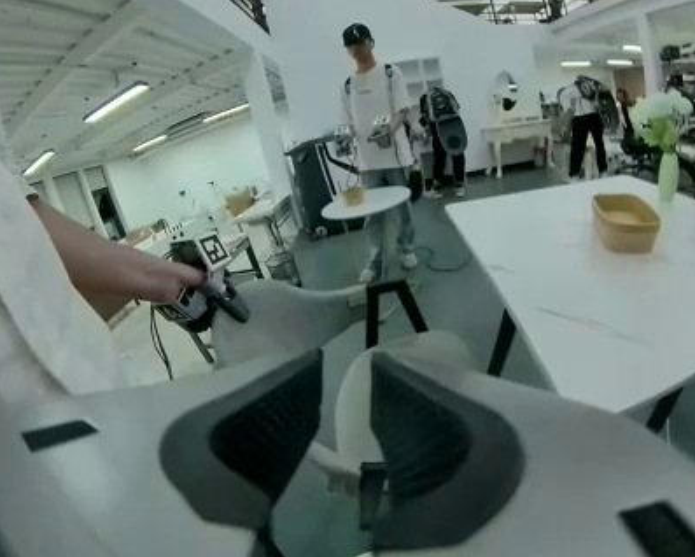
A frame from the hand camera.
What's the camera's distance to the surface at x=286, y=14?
256.9 cm

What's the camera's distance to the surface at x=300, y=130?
339.0 cm

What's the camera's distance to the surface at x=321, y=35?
271.8 cm

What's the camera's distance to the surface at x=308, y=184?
262.5 cm

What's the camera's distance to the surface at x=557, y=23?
275.3 cm

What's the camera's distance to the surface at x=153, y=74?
233.1 cm

